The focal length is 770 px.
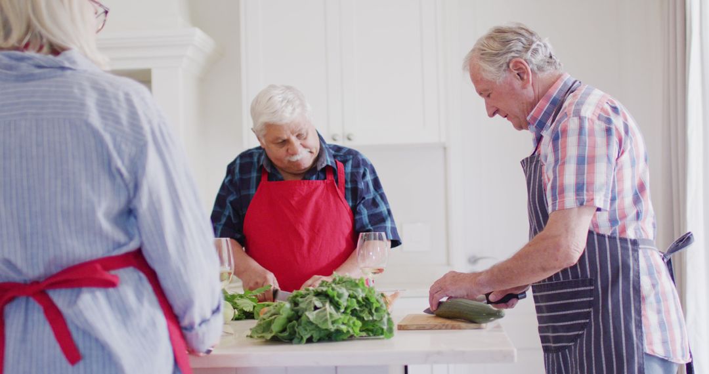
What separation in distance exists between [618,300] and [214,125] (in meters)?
2.68

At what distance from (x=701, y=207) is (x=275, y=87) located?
1.69 m

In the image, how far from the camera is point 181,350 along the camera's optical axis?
4.08 feet

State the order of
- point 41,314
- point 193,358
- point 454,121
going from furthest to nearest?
point 454,121 > point 193,358 > point 41,314

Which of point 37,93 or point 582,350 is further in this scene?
point 582,350

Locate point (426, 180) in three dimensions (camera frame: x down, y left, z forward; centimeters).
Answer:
(-3, -35, 374)

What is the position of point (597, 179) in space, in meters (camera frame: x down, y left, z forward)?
(-0.02, -0.50, 1.59)

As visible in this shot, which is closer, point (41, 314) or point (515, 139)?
point (41, 314)

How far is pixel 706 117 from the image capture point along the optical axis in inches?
114

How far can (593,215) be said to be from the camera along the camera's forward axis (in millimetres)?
1656

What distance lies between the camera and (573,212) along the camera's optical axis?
62.7 inches

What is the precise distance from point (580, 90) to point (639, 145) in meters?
0.18

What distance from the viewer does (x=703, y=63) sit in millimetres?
2920

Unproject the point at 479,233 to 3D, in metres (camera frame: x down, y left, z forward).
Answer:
(0.23, -0.61, 3.74)

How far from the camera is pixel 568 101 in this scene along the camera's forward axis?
1704 millimetres

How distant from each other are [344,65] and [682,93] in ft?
4.75

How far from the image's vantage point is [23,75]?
3.93 ft

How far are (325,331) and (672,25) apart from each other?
92.8 inches

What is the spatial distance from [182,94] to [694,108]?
2.22 metres

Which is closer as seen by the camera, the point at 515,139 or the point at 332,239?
the point at 332,239

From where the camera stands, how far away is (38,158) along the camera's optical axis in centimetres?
116

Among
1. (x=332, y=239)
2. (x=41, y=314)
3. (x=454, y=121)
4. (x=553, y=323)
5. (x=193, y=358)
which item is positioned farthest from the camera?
(x=454, y=121)

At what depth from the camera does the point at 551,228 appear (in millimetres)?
1611
